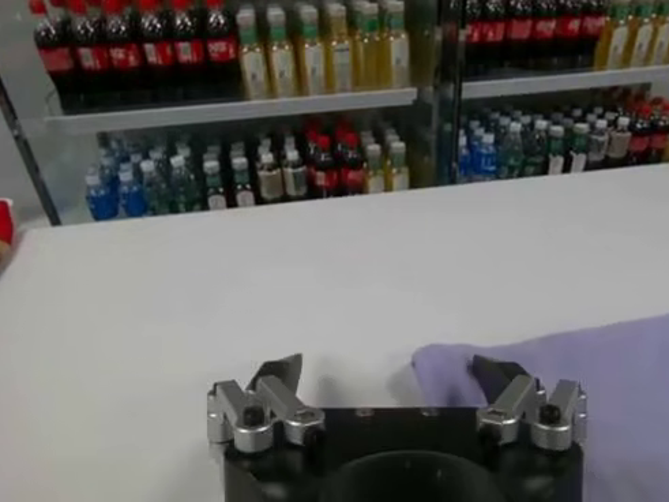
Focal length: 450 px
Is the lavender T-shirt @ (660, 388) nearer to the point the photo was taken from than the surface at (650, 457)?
No.
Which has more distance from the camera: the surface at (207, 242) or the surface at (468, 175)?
The surface at (468, 175).
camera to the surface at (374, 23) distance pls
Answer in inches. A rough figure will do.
43 inches.
